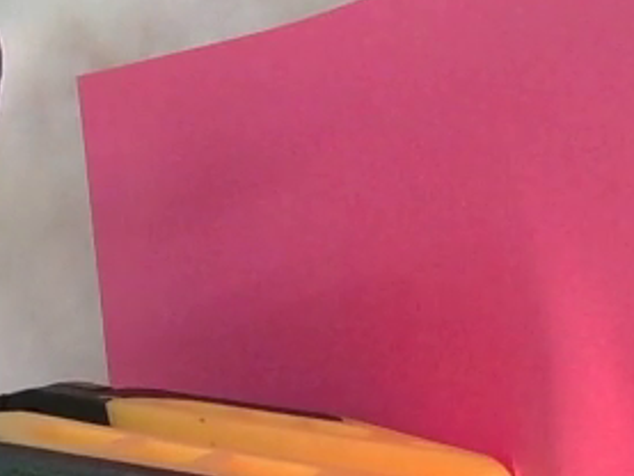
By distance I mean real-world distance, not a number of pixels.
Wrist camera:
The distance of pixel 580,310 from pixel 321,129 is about 55 millimetres.
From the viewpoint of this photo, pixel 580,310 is 142 millimetres away.
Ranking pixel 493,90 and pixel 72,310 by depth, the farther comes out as pixel 72,310.
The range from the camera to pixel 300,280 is 166 millimetres.
